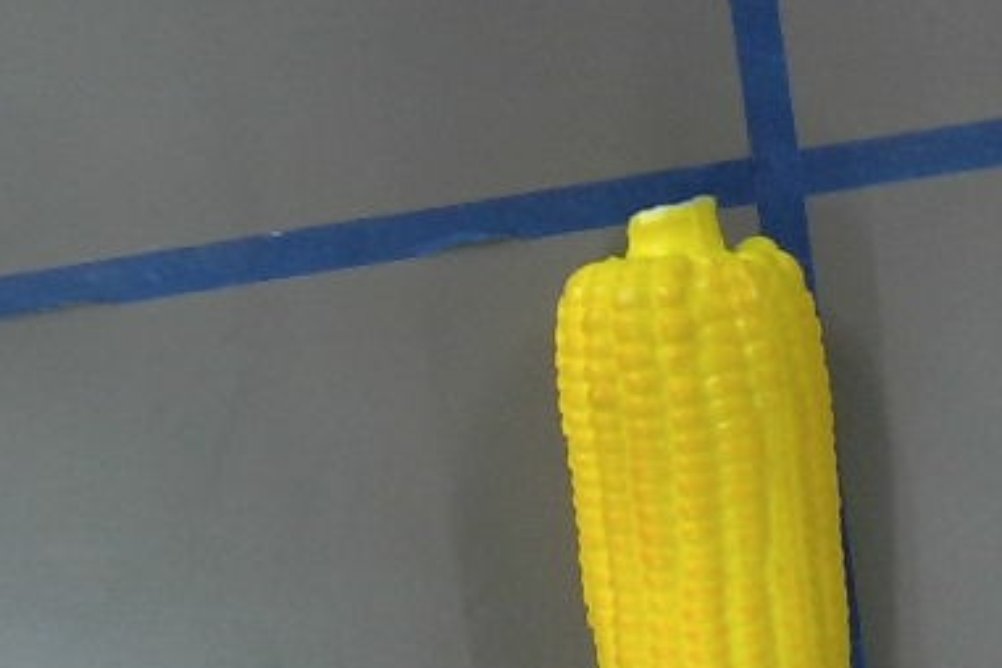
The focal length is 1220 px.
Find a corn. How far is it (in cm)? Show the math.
Pixel: (695, 395)
Opposite edges: (597, 661), (848, 629)
Size in pixels = √((848 - 597)² + (661 - 629)²) = 253 px
True size ≈ 4.7 cm
Depth = focal length · true size / size in pixels = 1220 · 4.7 / 253 = 22.7 cm
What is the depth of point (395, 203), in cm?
25.9
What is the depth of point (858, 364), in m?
0.259
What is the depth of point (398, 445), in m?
0.264
